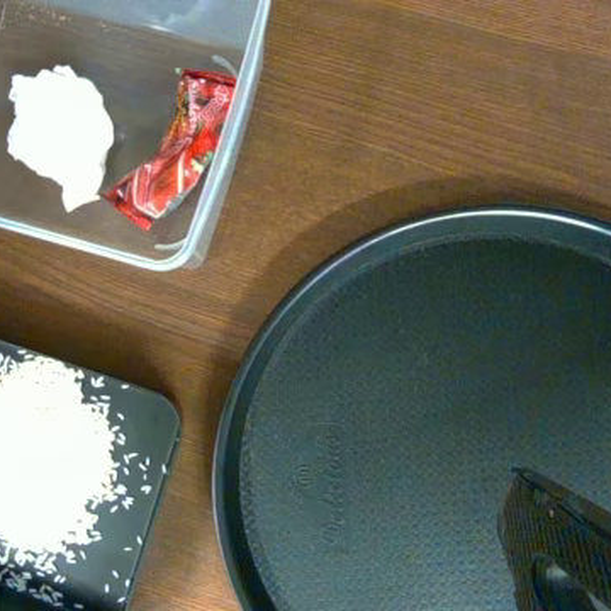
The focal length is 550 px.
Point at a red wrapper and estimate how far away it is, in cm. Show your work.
Location: (155, 187)
Edge pixels: (130, 218), (222, 75)
Apparent span = √((222 − 130)² + (218 − 75)²) = 170 px
Physical span ≈ 11.6 cm
Distance from the camera = focal length × physical span / apparent span = 550 × 11.6 / 170 = 37.5 cm
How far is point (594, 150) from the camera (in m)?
0.372
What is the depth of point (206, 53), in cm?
40.6
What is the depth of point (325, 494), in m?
0.375
